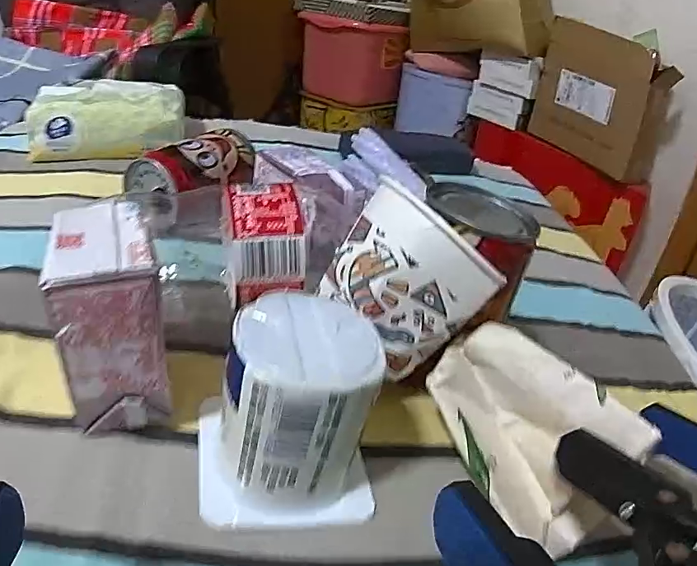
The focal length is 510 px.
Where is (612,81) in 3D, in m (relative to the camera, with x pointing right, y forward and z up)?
(0.508, 0.799, 0.375)

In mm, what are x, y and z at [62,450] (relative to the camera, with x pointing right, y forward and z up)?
(-99, 149, -58)

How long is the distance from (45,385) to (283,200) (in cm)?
12.5

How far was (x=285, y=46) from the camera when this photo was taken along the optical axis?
3.601ft

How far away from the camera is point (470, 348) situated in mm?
191

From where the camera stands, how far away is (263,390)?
0.129m

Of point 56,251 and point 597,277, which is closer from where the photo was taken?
point 56,251

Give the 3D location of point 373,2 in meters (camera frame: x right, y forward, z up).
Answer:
(0.091, 1.041, 0.643)

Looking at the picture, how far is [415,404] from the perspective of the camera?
212 mm

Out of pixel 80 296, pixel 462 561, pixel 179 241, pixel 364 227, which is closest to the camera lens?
pixel 462 561

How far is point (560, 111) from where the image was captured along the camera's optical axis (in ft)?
2.970

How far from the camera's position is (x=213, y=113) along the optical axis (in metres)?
0.948

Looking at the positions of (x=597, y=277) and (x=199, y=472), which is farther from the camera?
(x=597, y=277)

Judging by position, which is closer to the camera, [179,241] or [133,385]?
[133,385]

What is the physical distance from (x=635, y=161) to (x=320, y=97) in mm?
699

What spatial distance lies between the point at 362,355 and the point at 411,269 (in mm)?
49

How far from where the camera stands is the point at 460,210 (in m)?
0.191

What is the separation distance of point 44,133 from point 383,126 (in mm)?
928

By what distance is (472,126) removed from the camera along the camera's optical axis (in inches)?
41.01

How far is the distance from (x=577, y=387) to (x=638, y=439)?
31mm

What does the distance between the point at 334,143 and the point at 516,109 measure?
62.3 cm

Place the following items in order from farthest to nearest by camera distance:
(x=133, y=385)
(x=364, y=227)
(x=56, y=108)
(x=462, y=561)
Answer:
(x=56, y=108) → (x=364, y=227) → (x=133, y=385) → (x=462, y=561)

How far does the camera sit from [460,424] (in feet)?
0.585
